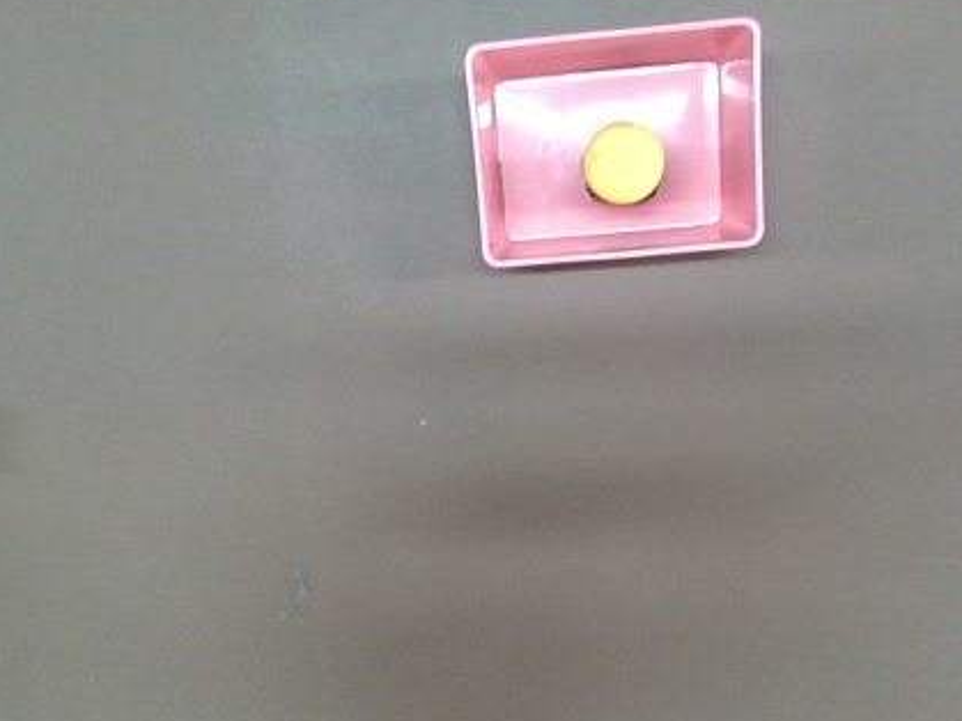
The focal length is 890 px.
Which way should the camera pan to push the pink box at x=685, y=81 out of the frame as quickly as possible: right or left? left
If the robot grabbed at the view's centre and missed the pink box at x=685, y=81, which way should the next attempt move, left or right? right
